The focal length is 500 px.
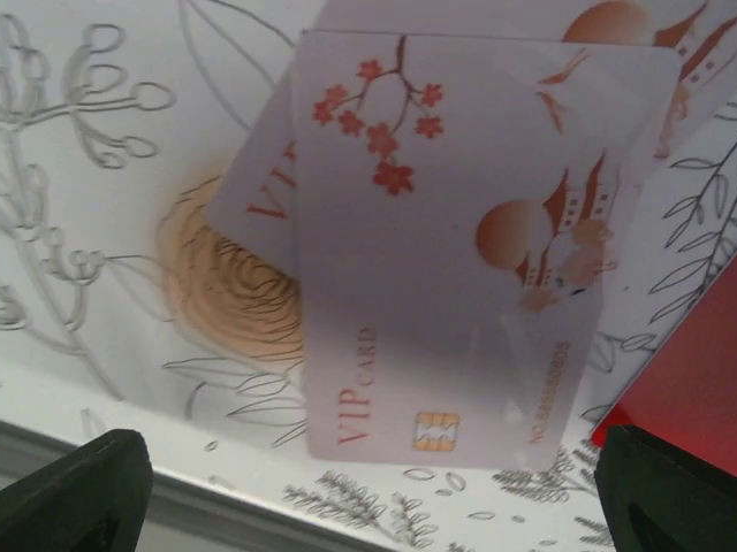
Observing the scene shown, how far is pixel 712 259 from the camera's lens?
0.083 meters

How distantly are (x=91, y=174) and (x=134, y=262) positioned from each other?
0.054ft

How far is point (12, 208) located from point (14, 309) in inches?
0.87

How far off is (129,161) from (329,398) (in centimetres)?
5.8

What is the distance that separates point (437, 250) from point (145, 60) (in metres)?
0.053

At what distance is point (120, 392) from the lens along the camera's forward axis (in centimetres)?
10.4

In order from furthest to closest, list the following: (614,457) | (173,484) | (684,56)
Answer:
(173,484), (614,457), (684,56)

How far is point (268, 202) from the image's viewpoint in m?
0.082

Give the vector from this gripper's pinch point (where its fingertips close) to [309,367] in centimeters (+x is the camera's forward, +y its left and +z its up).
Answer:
(0.3, 1.4, 1.7)

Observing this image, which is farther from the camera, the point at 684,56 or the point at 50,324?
the point at 50,324

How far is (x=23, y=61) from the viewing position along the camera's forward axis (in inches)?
2.85

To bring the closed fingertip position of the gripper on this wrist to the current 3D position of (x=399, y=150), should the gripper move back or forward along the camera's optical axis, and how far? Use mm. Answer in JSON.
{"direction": "back", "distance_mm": 18}

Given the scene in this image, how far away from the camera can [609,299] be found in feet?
0.287

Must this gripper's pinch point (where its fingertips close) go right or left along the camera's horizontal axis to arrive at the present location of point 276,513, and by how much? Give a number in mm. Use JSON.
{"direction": "left", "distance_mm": 25}

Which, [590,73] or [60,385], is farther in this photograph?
[60,385]

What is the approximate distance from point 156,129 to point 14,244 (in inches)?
1.44

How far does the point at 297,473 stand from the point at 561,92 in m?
0.095

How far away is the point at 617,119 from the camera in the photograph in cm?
7.3

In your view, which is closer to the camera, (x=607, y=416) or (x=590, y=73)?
(x=590, y=73)

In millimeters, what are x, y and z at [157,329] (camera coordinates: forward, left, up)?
(95, 41, -10)

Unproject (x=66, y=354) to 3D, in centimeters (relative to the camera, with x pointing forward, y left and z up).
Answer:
(9.9, 6.1, -1.6)

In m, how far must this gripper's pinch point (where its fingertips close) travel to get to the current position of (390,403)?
0.011

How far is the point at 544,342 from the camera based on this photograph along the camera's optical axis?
9.3cm

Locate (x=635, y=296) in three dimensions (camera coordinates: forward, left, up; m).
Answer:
(0.087, -0.047, -0.004)

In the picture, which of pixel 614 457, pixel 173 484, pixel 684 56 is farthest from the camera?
pixel 173 484

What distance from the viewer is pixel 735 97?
0.071 meters

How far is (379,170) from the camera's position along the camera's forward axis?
0.078 m
